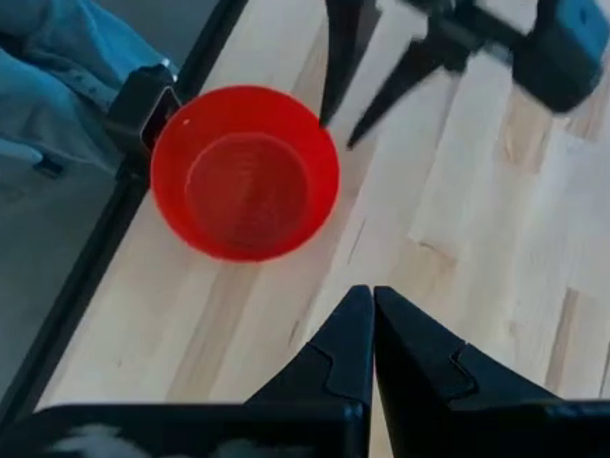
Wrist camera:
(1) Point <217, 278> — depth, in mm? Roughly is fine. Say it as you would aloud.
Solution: Three hundred twenty-one millimetres.
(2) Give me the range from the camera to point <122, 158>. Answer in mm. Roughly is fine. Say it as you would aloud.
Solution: Three hundred thirty-four millimetres.
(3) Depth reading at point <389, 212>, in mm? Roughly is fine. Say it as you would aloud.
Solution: Three hundred forty-one millimetres.
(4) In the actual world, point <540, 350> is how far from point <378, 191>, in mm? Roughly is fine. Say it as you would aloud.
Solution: One hundred sixty-nine millimetres.
